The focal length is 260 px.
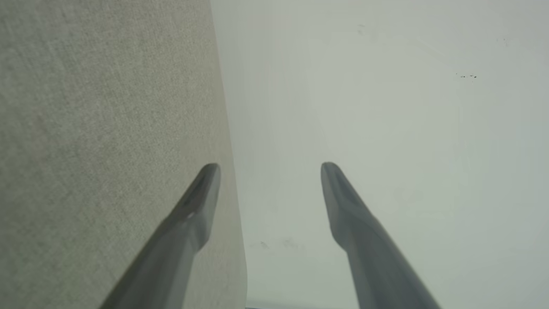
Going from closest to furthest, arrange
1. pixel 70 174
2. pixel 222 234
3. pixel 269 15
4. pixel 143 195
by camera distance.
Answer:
pixel 70 174 < pixel 143 195 < pixel 222 234 < pixel 269 15

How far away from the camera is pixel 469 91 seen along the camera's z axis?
1.945ft

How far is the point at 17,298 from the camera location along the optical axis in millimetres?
112

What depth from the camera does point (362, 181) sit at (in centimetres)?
76.5

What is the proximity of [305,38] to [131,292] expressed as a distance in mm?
588

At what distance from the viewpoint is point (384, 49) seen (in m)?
0.56

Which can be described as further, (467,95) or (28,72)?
(467,95)

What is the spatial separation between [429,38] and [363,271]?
63.3 cm

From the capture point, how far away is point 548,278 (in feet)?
2.97

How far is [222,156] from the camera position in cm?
36.7

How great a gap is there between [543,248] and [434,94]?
0.80 meters

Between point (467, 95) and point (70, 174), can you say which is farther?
point (467, 95)

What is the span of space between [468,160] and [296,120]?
1.621ft

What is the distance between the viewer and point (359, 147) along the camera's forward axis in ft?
2.31

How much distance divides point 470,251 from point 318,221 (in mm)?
573

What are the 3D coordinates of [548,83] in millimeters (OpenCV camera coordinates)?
(647, -167, 562)

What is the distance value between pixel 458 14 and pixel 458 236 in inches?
28.38

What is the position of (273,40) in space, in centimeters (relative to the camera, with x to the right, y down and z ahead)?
(-0.1, -25.4, 56.8)

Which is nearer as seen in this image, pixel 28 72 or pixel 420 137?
pixel 28 72

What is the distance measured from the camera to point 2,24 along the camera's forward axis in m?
0.10

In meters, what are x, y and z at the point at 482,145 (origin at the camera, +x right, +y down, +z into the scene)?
(0.557, -0.024, 0.666)

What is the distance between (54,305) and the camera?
129 mm

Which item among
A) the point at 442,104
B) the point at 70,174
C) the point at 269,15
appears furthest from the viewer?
the point at 442,104
